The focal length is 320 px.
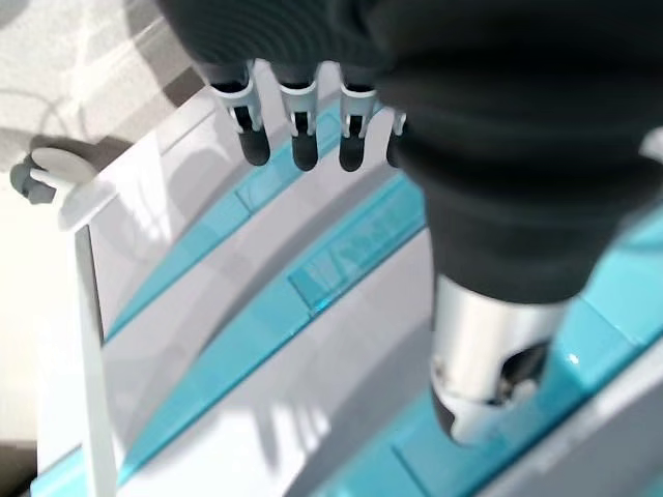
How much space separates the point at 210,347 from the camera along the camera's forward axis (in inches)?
9.88

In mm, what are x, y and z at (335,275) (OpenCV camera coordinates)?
(6, 1, 234)

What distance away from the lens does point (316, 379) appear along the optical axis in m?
0.21

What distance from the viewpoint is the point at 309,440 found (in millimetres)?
197

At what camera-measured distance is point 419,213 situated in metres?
0.23

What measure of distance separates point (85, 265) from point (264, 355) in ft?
0.97

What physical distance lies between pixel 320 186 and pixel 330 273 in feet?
0.30

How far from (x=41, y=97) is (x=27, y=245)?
222 millimetres

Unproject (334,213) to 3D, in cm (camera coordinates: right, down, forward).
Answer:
(0.6, -5.0, 26.3)

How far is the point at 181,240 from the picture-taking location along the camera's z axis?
0.33 m

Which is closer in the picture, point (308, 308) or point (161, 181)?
point (308, 308)

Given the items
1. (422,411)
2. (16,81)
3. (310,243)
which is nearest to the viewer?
(422,411)

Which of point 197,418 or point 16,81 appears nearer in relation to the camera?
point 197,418

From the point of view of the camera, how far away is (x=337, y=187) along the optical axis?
0.905 feet

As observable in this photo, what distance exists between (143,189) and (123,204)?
0.03 meters

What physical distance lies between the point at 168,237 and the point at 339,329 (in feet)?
0.77

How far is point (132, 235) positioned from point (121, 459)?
23.9 cm

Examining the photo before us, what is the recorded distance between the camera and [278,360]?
224mm

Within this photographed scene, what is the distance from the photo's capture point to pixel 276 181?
0.31 metres

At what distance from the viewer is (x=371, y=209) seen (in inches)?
9.77

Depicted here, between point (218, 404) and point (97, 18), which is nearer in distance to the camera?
point (218, 404)

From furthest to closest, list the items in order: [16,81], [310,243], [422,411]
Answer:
[16,81] → [310,243] → [422,411]

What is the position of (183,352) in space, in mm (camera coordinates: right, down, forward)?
(-118, 64, 264)
